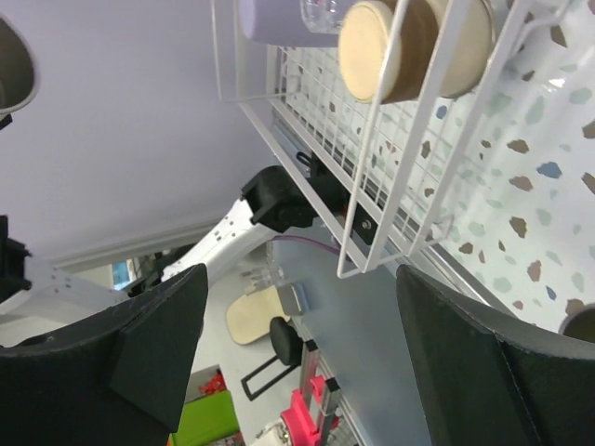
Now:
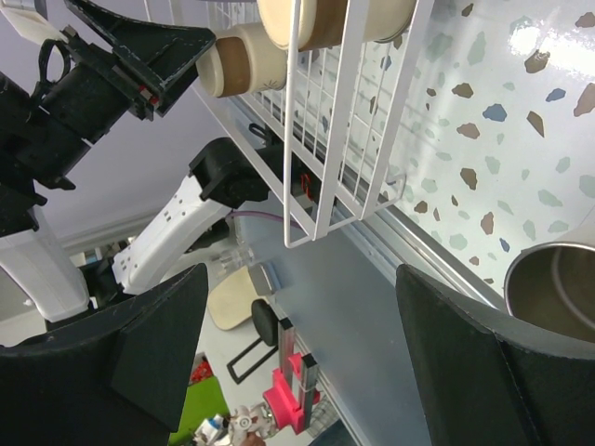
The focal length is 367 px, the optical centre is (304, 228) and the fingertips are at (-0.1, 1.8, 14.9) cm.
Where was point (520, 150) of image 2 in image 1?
[573, 206]
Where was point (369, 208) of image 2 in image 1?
[416, 246]
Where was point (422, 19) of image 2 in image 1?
[489, 84]
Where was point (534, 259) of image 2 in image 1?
[588, 318]
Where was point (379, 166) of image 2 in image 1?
[433, 209]
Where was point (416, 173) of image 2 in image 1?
[464, 216]
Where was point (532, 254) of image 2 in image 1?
[586, 312]
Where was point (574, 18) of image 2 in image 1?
out of view
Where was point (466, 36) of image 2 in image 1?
[525, 99]
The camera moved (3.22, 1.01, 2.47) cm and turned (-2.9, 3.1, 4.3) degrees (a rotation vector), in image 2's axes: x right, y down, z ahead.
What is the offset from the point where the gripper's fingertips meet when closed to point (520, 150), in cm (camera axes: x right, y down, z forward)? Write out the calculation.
Match in image 1: (573, 206)
Lens distortion: small, but the parallax is too slight for a reliable depth
Depth by eye ≈ 25.4 cm
Right of the camera ≈ 15.1 cm
Down from the camera ≈ -5.5 cm
Offset = (right, down, depth) - fingertips = (15.1, -5.5, 25.4) - (-0.1, 1.8, 14.9) = (15.2, -7.3, 10.5) cm
Is that point where the fingertips would close? no
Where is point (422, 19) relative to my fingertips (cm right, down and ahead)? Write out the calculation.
Match in image 1: (489, 84)
Lens distortion: small
With the camera's turn undone = (489, 84) rotated by (2.9, -3.1, -4.3) degrees = (457, 53)
Disparity in x = 457 - 422 = 35 px
Pixels from centre = 457 - 304 = 153 px
Depth = (focal length × move right - pixels from centre × move ahead) / disparity = (367 × 3.22 - 153 × 2.47) / 35 = (1181.74 - 377.91) / 35 = 803.83 / 35 = 23.0 cm
Right of the camera ≈ 7.4 cm
Down from the camera ≈ -13.3 cm
Offset = (right, down, depth) - fingertips = (7.4, -13.3, 23.0) - (-0.1, 1.8, 14.9) = (7.5, -15.1, 8.1) cm
Is that point where the fingertips would close? no
